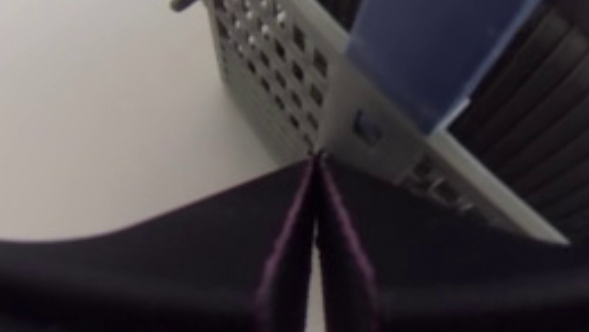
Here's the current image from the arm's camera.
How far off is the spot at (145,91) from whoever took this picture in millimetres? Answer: 201
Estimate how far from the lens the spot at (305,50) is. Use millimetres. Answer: 117
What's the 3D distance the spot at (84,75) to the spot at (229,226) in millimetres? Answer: 163
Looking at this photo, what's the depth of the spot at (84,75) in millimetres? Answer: 202
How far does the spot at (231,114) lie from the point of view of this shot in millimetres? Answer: 200
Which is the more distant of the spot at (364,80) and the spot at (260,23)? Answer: spot at (260,23)
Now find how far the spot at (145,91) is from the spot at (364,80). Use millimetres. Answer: 128
